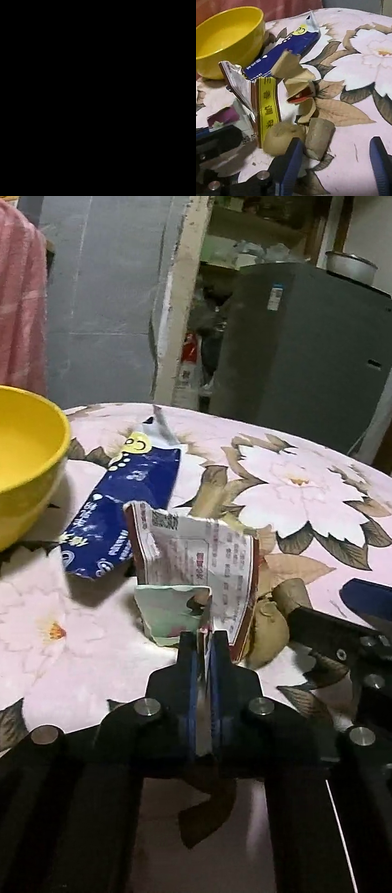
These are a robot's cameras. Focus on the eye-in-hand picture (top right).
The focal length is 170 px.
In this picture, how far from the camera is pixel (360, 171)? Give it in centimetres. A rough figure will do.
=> The depth is 10 centimetres.
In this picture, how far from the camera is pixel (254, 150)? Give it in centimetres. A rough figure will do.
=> The depth is 15 centimetres.
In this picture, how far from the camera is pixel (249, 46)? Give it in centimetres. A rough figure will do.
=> The depth is 21 centimetres.
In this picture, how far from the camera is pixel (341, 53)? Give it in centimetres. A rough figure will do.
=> The depth is 17 centimetres.
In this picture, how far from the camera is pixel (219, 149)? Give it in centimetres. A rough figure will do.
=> The depth is 12 centimetres.
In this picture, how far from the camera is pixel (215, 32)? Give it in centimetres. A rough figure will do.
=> The depth is 28 centimetres.
